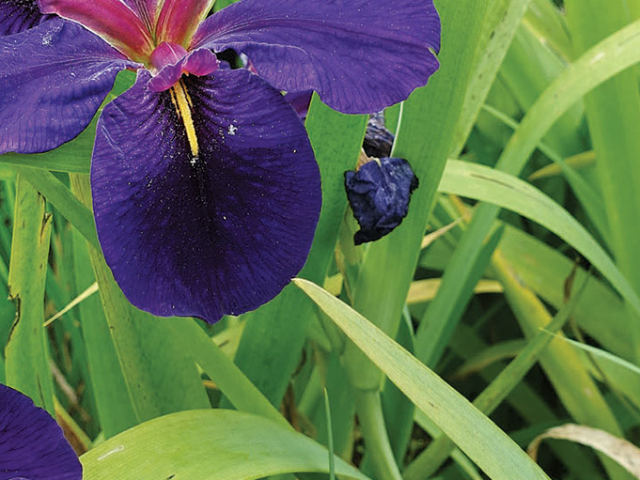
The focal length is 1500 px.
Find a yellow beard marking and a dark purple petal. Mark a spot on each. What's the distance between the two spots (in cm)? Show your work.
Yellow beard marking: pixel (185, 116), depth: about 34.7 cm
Dark purple petal: pixel (204, 193), depth: about 34.1 cm
Offset in the image plane: about 1.8 cm
Depth offset = 34.7 - 34.1 = 0.6 cm
Straight-line distance = sqrt(offset in the image plane^2 + depth offset^2) = sqrt(1.8^2 + 0.6^2) = 1.9 cm
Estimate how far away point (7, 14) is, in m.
0.37
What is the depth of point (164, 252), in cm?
33.3
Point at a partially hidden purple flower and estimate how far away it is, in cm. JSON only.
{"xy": [185, 99], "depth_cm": 35.1}
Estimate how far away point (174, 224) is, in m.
0.34
